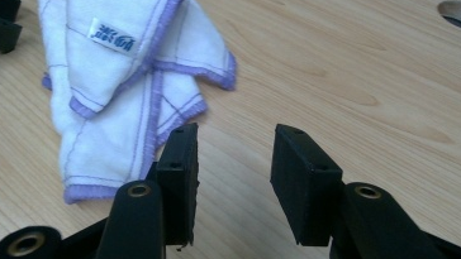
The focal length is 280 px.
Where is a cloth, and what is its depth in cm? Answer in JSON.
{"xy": [124, 78], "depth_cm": 16.8}
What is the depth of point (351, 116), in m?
0.190
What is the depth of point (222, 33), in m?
0.235
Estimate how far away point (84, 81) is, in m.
0.163
